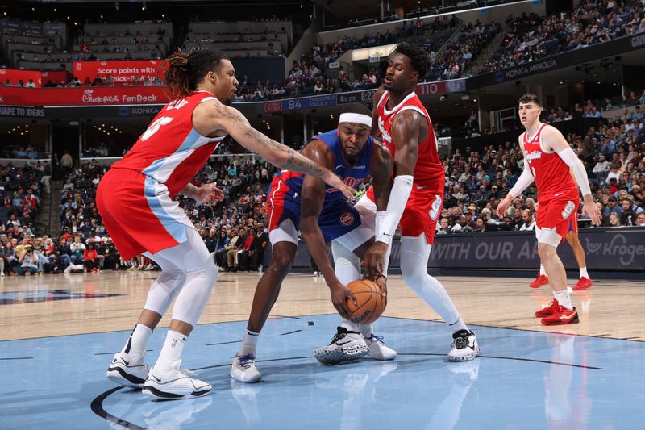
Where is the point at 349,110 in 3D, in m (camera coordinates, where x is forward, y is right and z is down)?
(4.32, 0.17, -0.66)

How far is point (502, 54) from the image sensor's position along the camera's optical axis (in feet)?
96.2

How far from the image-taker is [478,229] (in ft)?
48.1

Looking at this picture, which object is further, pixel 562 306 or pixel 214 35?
pixel 214 35

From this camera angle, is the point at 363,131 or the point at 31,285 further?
the point at 31,285

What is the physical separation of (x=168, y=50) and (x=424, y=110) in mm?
38295

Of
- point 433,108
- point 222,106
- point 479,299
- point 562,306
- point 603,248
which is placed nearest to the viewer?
point 222,106

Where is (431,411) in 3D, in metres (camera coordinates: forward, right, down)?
(3.13, 0.51, 0.91)

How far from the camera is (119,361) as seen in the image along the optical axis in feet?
12.7

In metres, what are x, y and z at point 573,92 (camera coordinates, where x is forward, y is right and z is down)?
(30.09, 11.17, -5.45)

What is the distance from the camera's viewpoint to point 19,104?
34.6 metres

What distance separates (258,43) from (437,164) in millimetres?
36801

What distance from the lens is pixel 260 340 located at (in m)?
5.75

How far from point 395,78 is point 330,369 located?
2075 mm

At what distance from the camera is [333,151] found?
4297 millimetres

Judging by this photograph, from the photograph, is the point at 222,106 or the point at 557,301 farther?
the point at 557,301

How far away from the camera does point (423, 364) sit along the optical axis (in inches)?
174

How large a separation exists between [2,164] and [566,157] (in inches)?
1250

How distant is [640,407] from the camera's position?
120 inches

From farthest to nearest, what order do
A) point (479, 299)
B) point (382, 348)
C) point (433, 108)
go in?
point (433, 108) → point (479, 299) → point (382, 348)

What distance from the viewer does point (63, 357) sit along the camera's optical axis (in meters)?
5.03

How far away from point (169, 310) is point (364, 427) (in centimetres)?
629

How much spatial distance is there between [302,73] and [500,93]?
11076 mm
